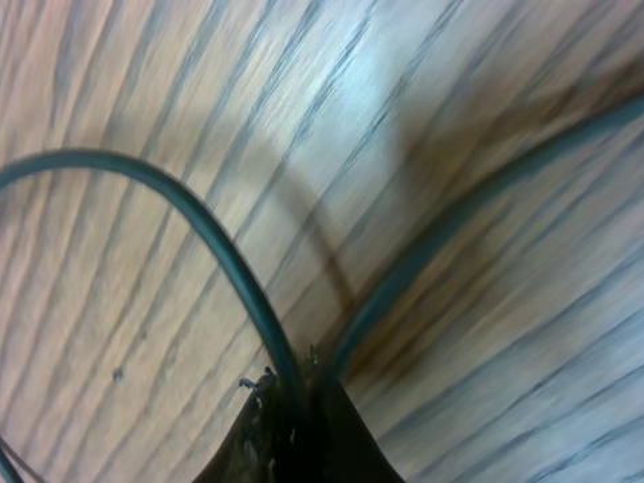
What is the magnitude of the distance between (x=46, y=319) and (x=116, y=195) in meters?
0.05

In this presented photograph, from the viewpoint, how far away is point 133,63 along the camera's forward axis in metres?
0.10

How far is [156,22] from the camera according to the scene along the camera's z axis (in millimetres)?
94

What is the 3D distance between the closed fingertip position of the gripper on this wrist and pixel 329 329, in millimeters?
16

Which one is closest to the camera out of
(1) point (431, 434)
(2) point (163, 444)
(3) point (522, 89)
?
(3) point (522, 89)

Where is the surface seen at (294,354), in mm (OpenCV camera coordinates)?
(-7, 27, 103)

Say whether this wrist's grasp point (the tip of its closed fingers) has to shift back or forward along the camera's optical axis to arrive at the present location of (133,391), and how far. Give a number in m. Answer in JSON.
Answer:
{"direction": "forward", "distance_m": 0.030}

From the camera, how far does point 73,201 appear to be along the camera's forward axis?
0.372 feet

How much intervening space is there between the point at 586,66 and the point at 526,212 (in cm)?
2.6

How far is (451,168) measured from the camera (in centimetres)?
8.4

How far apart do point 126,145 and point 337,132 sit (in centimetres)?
5.3

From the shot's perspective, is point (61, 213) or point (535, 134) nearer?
point (535, 134)

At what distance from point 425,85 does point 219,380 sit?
0.09m

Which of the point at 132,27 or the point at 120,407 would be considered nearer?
the point at 132,27

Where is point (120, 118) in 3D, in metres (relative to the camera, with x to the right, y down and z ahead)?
(-0.048, -0.029, 0.102)

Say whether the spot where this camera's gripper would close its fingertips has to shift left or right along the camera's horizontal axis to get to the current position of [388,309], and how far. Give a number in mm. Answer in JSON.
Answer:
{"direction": "right", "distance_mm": 17}

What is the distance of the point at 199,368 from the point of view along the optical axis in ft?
0.38

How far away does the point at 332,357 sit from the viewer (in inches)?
4.02

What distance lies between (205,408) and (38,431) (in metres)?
0.07

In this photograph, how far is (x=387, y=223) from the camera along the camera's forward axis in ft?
0.29

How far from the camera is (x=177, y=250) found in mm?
107

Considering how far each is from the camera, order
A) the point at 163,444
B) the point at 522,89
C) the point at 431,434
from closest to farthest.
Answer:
the point at 522,89 < the point at 431,434 < the point at 163,444

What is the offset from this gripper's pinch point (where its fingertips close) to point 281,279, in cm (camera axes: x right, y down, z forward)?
(-0.7, -2.6, 0.6)

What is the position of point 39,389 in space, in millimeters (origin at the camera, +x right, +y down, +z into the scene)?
(-92, 48, 138)

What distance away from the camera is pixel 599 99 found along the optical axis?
74 millimetres

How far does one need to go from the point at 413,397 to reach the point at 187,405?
63mm

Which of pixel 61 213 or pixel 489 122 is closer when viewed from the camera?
pixel 489 122
